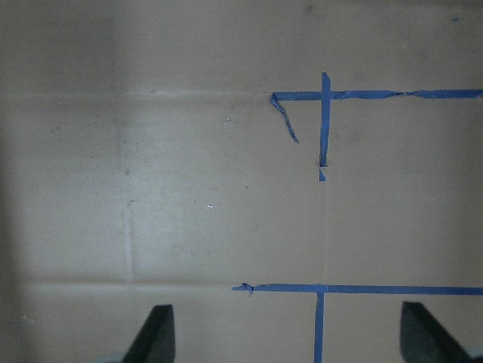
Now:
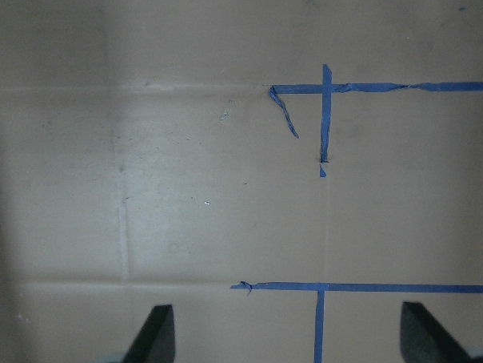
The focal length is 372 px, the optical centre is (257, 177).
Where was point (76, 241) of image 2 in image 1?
[82, 243]
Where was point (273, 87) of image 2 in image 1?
[274, 94]
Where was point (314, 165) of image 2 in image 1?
[314, 169]
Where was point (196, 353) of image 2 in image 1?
[197, 355]
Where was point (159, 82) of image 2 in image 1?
[165, 89]
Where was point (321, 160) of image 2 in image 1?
[321, 165]
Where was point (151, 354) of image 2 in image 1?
on the gripper
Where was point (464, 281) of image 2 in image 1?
[461, 284]
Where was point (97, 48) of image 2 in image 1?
[105, 56]
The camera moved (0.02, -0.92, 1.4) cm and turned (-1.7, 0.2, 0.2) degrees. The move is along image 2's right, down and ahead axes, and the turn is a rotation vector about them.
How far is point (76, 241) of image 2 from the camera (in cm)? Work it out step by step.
Match in image 1: (82, 243)
Lens distortion: small
With the camera's turn undone = (82, 243) rotated by (1.7, -0.2, -0.2) degrees = (81, 232)
Parallax in y = 232 - 241 = -9 px, too small to triangulate
Estimated depth ≈ 47.3 cm
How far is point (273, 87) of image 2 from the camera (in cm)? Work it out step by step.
Match in image 1: (274, 94)
Lens distortion: small
With the camera's turn undone = (274, 94) rotated by (1.7, -0.2, -0.2) degrees = (273, 82)
Parallax in y = 82 - 87 = -5 px, too small to triangulate
Estimated depth ≈ 42.6 cm
